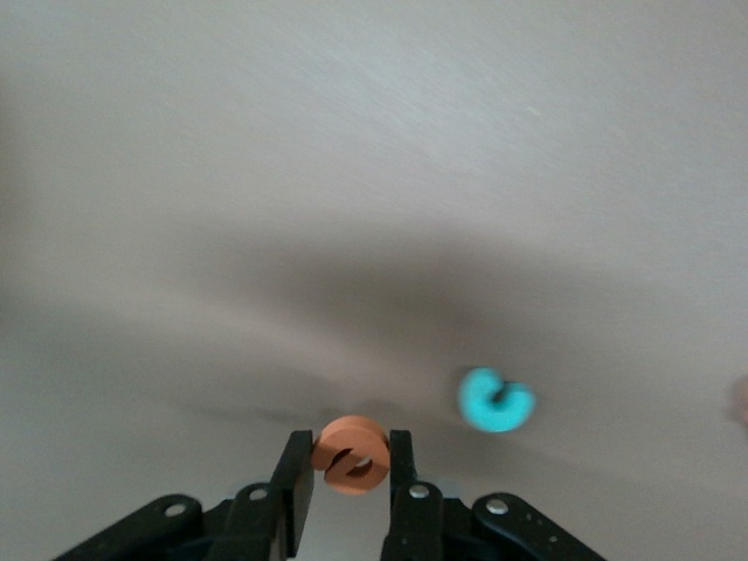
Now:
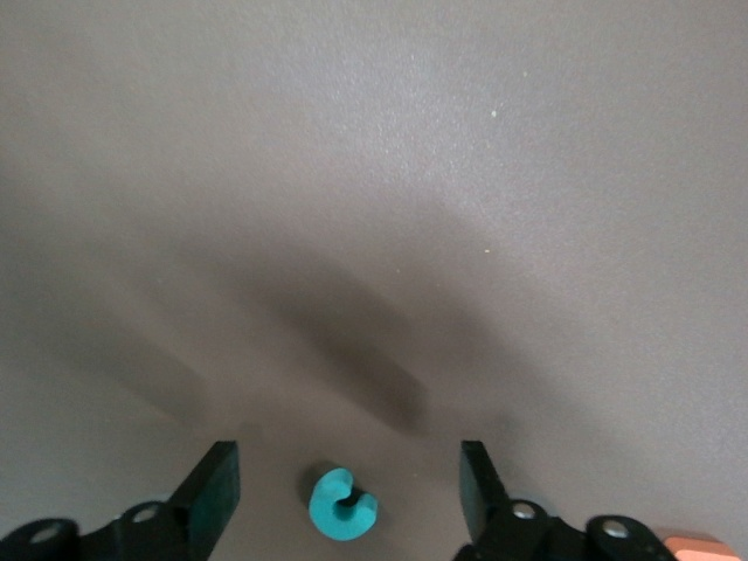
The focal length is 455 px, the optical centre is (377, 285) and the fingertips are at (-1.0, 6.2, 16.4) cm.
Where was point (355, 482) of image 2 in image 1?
[501, 376]
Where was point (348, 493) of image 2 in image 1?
[498, 387]
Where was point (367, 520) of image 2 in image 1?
[526, 404]
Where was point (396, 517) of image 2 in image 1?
[552, 395]
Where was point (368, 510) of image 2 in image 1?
[523, 394]
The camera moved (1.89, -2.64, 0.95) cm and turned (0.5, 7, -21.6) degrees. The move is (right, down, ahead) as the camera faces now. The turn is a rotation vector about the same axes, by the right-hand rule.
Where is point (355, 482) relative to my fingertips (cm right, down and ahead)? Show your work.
Match in image 1: (501, 376)
Lens distortion: small
Corrected for the turn = (501, 376) rotated by (-0.5, -7, 21.6) degrees = (403, 407)
Disparity in y = 407 − 482 = -75 px
Pixels from centre = 407 − 285 = 122 px
Depth = (focal length × move down − pixels from centre × move ahead) ÷ disparity = (455 × (-2.64) − 122 × 0.95) ÷ (-75) = (-1201.2 − 115.9) ÷ (-75) = -1317.1 ÷ (-75) = 17.6 cm
Right of the camera = (x − centre x) × depth ÷ focal length = (355 − 377) × 17.6 ÷ 455 = -0.9 cm
Down from the camera = (y − centre y) × depth ÷ focal length = (482 − 285) × 17.6 ÷ 455 = 7.6 cm
Offset = (right, down, depth) − fingertips = (-0.9, 7.6, 17.6) − (-1.0, 6.2, 16.4) = (0.1, 1.4, 1.2) cm
Between the fingers? maybe
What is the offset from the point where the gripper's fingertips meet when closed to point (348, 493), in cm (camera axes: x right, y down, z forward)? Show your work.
Match in image 1: (498, 387)
Lens distortion: small
Corrected for the turn = (498, 387) rotated by (-0.5, -7, 21.6) degrees = (396, 416)
Disparity in y = 416 − 493 = -77 px
Pixels from centre = 416 − 285 = 131 px
Depth = (focal length × move down − pixels from centre × move ahead) ÷ disparity = (455 × (-2.64) − 131 × 0.95) ÷ (-77) = (-1201.2 − 124.45) ÷ (-77) = -1325.65 ÷ (-77) = 17.2 cm
Right of the camera = (x − centre x) × depth ÷ focal length = (348 − 377) × 17.2 ÷ 455 = -1.1 cm
Down from the camera = (y − centre y) × depth ÷ focal length = (493 − 285) × 17.2 ÷ 455 = 7.9 cm
Offset = (right, down, depth) − fingertips = (-1.1, 7.9, 17.2) − (-1.0, 6.2, 16.4) = (-0.1, 1.7, 0.8) cm
Between the fingers? maybe
